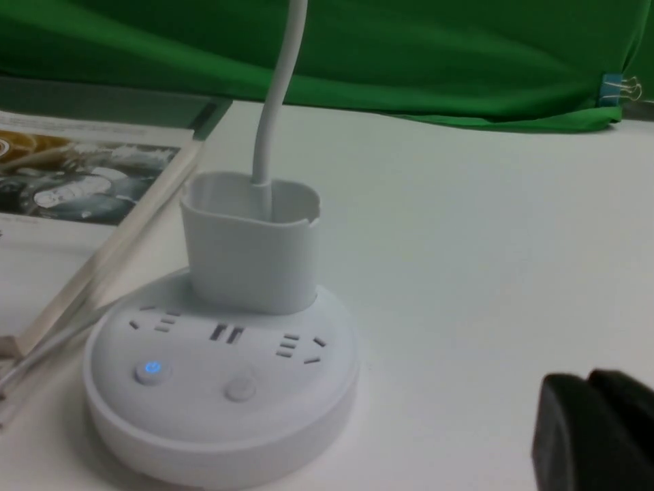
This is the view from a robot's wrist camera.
(1) From where this photo was taken, how far away is the binder clip @ (619, 90)?
Solution: 65.5 cm
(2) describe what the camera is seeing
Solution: A round white power strip with a white plug and cable in it sits on a white table, with a framed print to the left, a green cloth behind and a dark gripper tip at the lower right.
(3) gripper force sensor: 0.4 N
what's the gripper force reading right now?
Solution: The gripper force sensor reads 0.4 N.
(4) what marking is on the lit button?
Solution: It has a power symbol on it.
